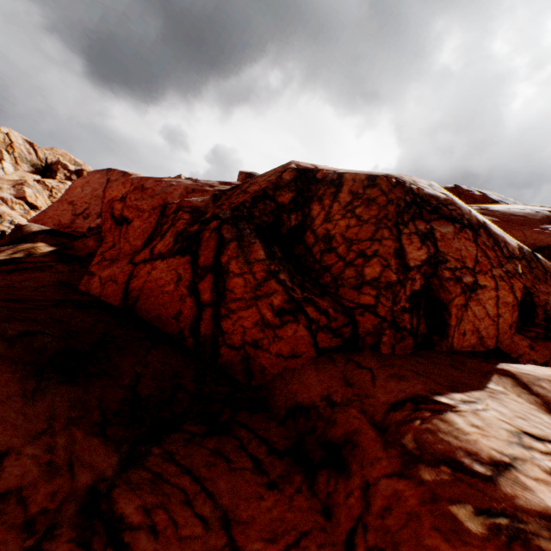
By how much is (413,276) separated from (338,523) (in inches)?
240

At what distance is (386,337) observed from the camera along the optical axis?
7.62m

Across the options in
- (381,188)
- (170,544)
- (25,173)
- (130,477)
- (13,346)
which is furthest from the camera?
(25,173)

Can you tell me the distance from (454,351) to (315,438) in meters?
5.33

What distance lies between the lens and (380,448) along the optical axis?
5.00m

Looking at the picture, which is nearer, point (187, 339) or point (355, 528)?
point (355, 528)

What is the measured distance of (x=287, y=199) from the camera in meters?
9.84

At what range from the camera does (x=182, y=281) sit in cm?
938

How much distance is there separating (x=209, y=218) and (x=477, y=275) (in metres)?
8.96

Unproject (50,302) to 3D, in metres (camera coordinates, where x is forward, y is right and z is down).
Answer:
(8.24, -6.74, 0.81)

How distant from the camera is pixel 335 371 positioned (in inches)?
281

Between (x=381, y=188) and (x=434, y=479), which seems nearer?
(x=434, y=479)

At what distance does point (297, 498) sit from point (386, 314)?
4.82 metres

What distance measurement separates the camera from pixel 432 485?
169 inches

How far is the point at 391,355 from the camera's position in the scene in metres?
7.47

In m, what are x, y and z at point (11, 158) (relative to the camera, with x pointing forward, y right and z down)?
(48.53, -46.48, -20.55)

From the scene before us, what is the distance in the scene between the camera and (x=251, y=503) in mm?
4961

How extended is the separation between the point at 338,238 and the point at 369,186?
6.66 feet

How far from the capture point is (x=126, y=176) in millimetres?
29141

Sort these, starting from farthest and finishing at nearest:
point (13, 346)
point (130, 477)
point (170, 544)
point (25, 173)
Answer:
point (25, 173) > point (13, 346) > point (130, 477) > point (170, 544)

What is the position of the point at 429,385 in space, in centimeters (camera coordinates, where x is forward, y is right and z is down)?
(620, 346, 247)

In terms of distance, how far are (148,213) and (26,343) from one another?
24.2 ft

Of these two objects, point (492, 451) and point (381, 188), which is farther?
point (381, 188)
